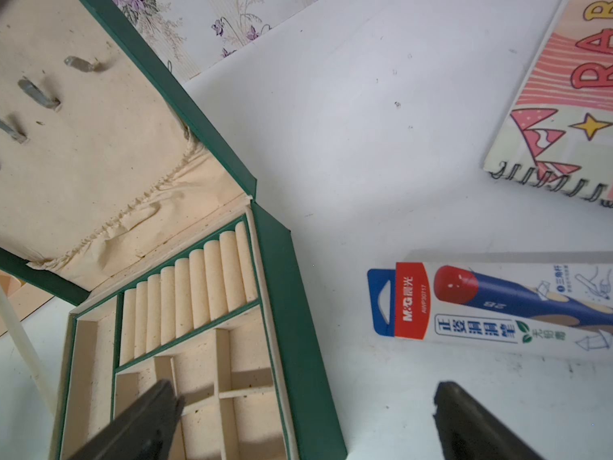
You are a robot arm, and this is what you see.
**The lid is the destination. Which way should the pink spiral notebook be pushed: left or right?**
left

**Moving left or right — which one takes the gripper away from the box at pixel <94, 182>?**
right

